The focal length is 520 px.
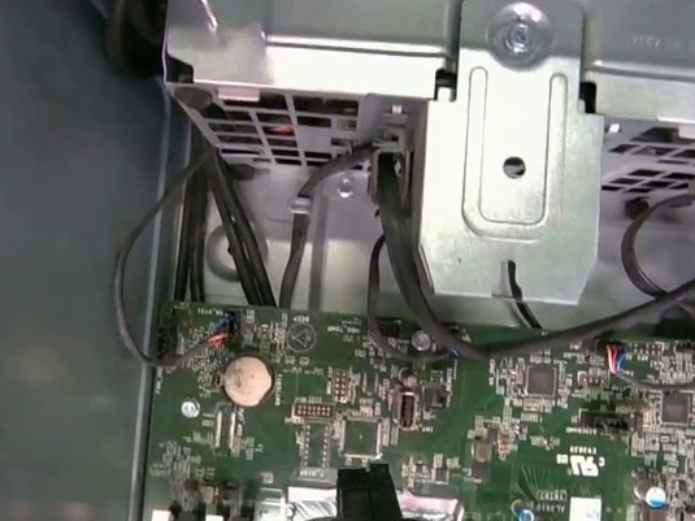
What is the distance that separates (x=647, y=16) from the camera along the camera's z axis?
0.473 feet

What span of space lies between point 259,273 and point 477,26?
0.13 metres

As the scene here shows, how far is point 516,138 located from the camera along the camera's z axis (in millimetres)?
140

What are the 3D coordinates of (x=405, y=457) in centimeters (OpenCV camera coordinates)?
(2.4, 8.3, 21.3)

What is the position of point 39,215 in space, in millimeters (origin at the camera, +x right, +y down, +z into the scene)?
(-77, -11, 127)

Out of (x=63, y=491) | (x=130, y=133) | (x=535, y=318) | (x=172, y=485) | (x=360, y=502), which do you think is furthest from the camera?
(x=535, y=318)

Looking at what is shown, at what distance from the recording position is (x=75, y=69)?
14.0cm

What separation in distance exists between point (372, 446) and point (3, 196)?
0.531 ft

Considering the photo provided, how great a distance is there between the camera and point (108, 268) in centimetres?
16.9

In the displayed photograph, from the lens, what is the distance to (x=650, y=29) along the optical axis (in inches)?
5.67

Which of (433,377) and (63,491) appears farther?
(433,377)

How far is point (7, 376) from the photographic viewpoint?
11.8cm

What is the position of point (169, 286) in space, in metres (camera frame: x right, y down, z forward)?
(-0.078, 0.011, 0.225)

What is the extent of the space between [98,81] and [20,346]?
0.08m

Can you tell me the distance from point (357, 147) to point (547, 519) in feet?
0.56

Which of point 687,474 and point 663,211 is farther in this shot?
point 663,211

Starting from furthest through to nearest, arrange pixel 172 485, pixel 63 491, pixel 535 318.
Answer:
pixel 535 318 → pixel 172 485 → pixel 63 491

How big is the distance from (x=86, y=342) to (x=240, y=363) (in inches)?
2.59

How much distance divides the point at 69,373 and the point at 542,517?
0.19 metres

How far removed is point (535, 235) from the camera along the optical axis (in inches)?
5.45

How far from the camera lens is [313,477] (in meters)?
0.21

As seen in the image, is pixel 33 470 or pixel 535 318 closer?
pixel 33 470

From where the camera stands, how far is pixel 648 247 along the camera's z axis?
0.24 m
